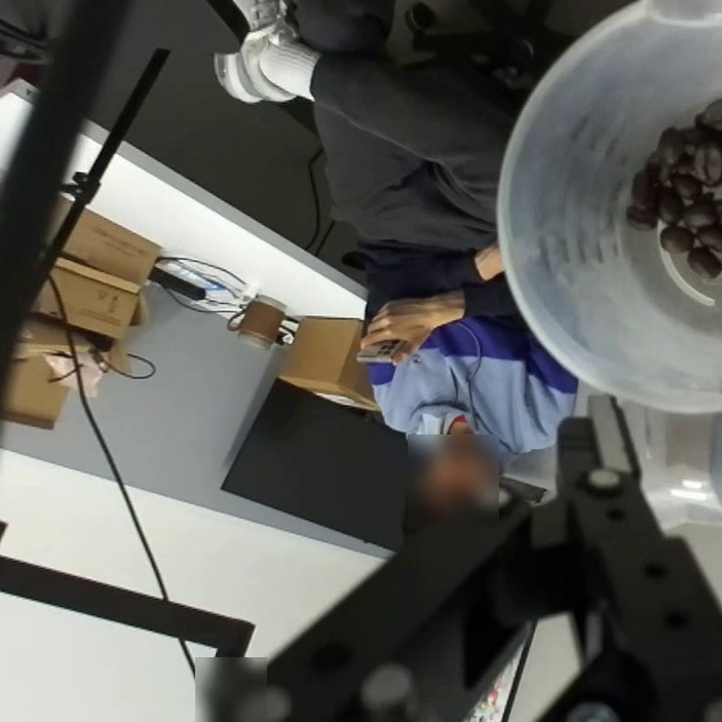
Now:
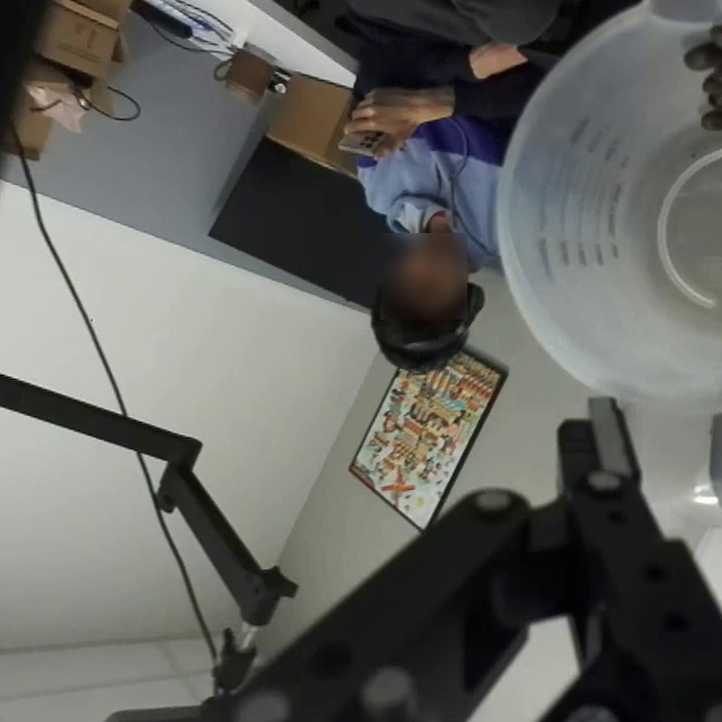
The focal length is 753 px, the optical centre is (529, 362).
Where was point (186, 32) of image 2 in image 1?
[200, 294]
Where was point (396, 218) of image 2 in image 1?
[416, 431]
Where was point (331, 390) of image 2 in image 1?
hidden
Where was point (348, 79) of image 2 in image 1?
[358, 309]
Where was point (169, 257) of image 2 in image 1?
[180, 515]
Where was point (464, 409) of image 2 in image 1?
hidden
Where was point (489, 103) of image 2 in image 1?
[496, 302]
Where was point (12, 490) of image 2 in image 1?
out of view
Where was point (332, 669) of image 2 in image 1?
on the gripper
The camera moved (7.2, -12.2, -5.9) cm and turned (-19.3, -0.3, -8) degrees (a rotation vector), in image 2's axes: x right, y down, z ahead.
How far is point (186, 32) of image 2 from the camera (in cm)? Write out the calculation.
Match in image 1: (200, 294)
Lens distortion: small
With the camera's turn undone = (200, 294) rotated by (19.3, 0.3, 8) degrees = (203, -31)
Shift in y = -31 - 32 = -63 px
Pixels from centre = -31 - 362 = -393 px
Depth = (focal length * move down - pixels from centre * move ahead) / shift = (753 * (-12.2) - (-393) * (-5.9)) / (-63) = (-9186.6 - 2318.7) / (-63) = -11505.3 / (-63) = 182.6 cm
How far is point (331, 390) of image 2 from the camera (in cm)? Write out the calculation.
Match in image 1: hidden, so can't triangulate
Estimated depth ≈ 277.9 cm
